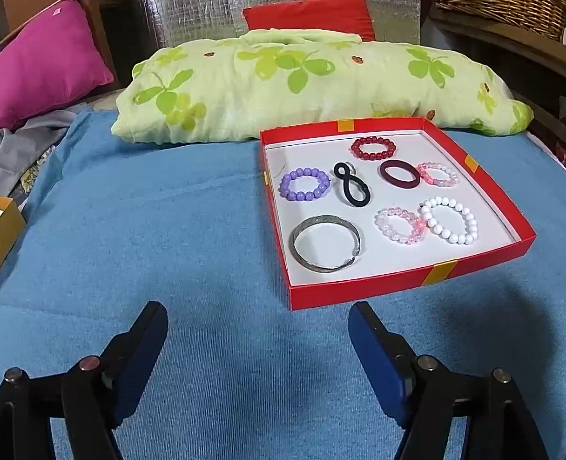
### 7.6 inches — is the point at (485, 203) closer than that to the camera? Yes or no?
no

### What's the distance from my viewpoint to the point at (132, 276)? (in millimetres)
251 millimetres

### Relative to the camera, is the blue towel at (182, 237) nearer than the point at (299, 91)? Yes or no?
yes

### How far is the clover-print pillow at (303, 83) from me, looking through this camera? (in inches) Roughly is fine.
15 inches

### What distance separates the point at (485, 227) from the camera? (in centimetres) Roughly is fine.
26 centimetres

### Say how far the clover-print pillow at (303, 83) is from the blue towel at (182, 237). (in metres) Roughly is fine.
0.28 metres

